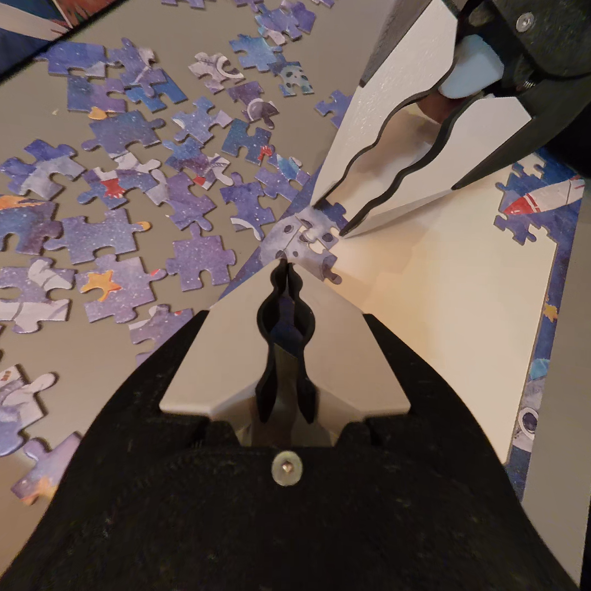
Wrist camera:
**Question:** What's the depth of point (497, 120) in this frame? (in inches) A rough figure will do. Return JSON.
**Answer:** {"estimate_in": 5}

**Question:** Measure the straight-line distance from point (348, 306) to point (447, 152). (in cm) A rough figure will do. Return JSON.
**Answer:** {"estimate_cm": 10}

